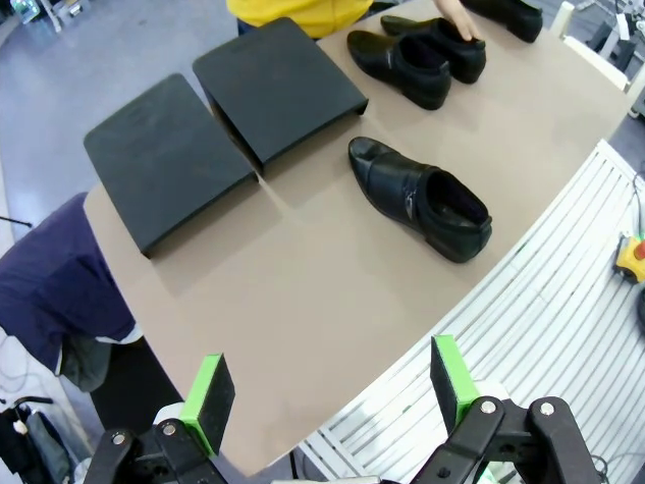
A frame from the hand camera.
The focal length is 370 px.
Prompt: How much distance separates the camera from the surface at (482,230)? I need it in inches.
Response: 18.7 inches.

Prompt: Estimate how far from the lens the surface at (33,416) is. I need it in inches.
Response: Somewhere near 43.9 inches.

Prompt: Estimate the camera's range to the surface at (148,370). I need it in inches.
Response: That's 39.1 inches.

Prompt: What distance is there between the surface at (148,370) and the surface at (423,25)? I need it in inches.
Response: Just about 45.9 inches.

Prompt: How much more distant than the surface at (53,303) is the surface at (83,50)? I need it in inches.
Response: 63.0 inches.

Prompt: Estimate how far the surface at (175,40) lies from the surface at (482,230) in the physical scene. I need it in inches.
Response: It's about 105.6 inches.

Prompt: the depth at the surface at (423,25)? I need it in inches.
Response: Maybe 26.1 inches.

